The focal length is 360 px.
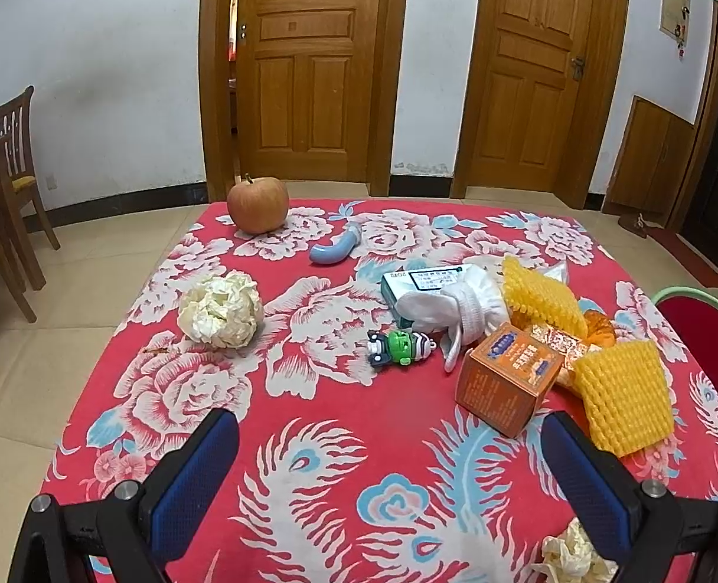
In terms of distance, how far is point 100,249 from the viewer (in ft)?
4.850

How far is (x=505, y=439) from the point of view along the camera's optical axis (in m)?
0.199

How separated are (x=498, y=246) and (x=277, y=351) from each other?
28.1 cm

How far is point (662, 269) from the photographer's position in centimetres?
151.4

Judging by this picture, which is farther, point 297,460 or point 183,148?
point 183,148

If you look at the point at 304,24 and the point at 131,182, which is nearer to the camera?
the point at 304,24

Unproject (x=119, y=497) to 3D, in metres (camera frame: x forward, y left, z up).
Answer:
(0.060, 0.057, -0.046)

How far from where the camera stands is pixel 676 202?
1.920 meters

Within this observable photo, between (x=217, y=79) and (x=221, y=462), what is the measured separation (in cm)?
190.7

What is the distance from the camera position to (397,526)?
0.517 feet

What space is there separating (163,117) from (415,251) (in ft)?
5.885

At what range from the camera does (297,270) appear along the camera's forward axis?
1.140 feet

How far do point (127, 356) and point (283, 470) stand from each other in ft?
0.537

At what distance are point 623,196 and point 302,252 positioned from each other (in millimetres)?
2588

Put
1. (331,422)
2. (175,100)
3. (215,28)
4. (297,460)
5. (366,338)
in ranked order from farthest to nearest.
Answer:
(175,100) → (215,28) → (366,338) → (331,422) → (297,460)

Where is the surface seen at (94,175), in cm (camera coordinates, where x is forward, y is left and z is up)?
(161.2, 154.7, 68.1)

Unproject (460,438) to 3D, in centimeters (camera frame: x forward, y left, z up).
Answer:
(20.2, -6.1, -9.0)

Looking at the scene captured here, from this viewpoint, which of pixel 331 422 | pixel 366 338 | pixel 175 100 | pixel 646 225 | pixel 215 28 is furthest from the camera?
pixel 646 225

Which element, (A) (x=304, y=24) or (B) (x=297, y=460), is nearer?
(B) (x=297, y=460)

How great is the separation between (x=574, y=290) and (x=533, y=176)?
2202 millimetres

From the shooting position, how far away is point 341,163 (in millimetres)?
2020

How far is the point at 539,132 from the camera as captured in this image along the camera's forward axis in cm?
198.6

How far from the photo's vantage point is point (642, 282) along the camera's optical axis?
4.528 feet
